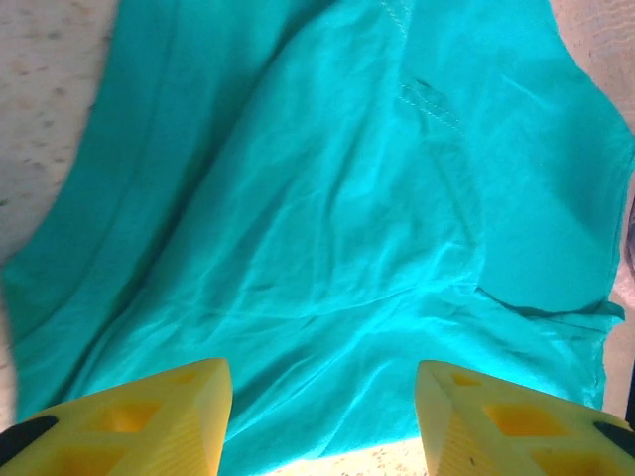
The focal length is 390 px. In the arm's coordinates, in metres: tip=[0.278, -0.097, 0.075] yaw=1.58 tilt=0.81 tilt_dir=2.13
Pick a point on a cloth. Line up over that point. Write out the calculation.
Cloth: at (327, 195)
Spot straight below the gripper: (222, 327)
Error right in the image ~ 0.051 m
Error up in the image ~ 0.046 m
Image right, in the arm's axes = (cos(yaw), sin(yaw)) = (cos(1.58), sin(1.58)) = (-0.009, 1.000)
Image up, in the arm's axes = (-sin(yaw), cos(yaw)) = (-1.000, -0.009)
Move = error right * image right + error up * image up = 0.051 * (-0.009, 1.000) + 0.046 * (-1.000, -0.009) = (-0.046, 0.051) m
New position = tip + move = (0.278, -0.097) + (-0.046, 0.051) = (0.232, -0.046) m
Length of the move = sqrt((-0.046)**2 + 0.051**2) = 0.069 m
Lined up to begin with (within 0.02 m)? 0.069 >= 0.02, so no
